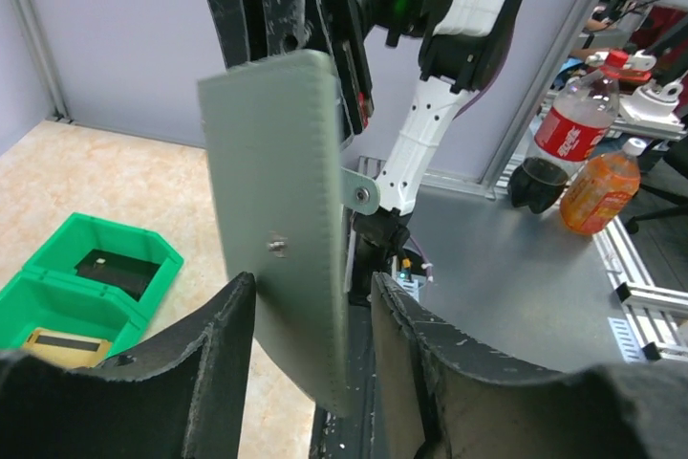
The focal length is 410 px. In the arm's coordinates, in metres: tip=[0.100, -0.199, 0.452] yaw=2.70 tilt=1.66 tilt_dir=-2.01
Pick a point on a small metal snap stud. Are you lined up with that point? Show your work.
Small metal snap stud: pixel (277, 246)
Going straight down, the gripper lands at: (313, 283)
Error right in the image ≈ -0.013 m
Error up in the image ≈ 0.002 m
Image right, in the arm's axes = (cos(yaw), sin(yaw)) = (cos(2.70), sin(2.70)) = (-0.904, 0.427)
Image up, in the arm's axes = (-sin(yaw), cos(yaw)) = (-0.427, -0.904)
Move = error right × image right + error up × image up = -0.013 × (-0.904, 0.427) + 0.002 × (-0.427, -0.904) = (0.011, -0.007) m
Target = tip + move = (0.100, -0.199) + (0.011, -0.007) = (0.111, -0.206) m
Length of the move = √(0.011² + (-0.007)²) = 0.013 m
Lined up (within 0.02 m)? 0.013 < 0.02, so yes
